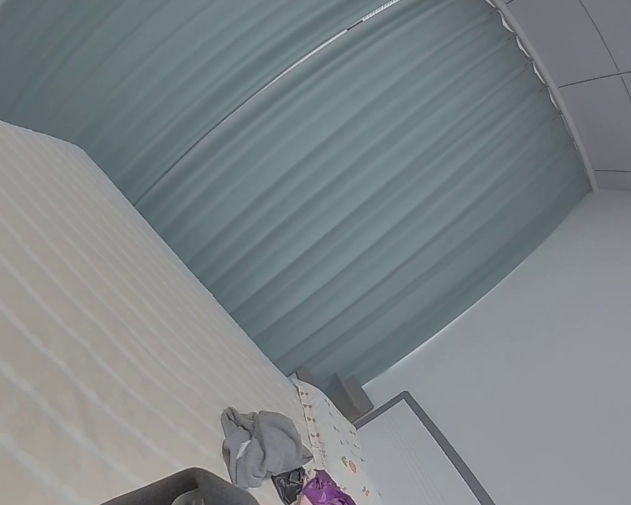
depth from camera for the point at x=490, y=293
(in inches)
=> 79.7
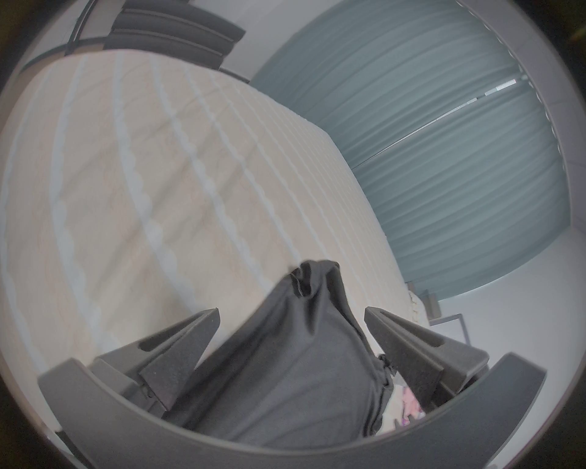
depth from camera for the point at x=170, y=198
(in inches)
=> 5.0
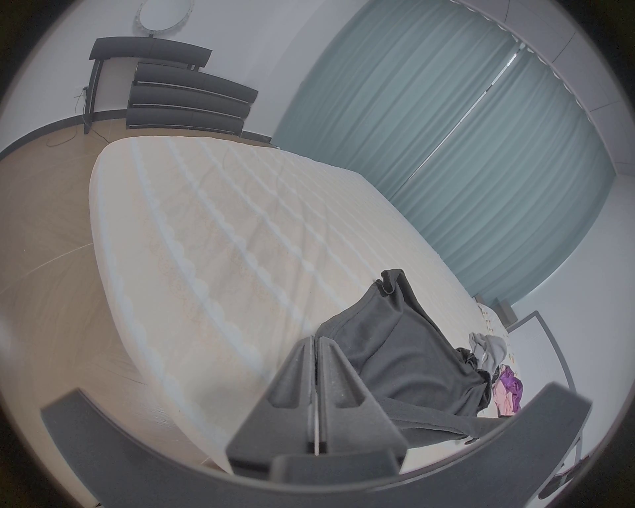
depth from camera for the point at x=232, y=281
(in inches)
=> 7.2
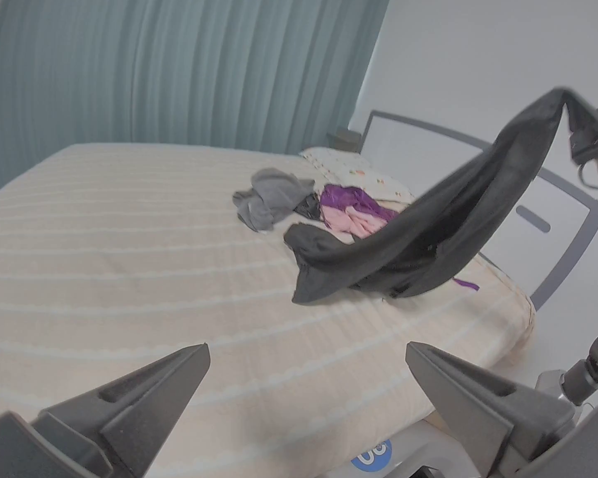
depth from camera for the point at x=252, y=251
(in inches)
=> 18.5
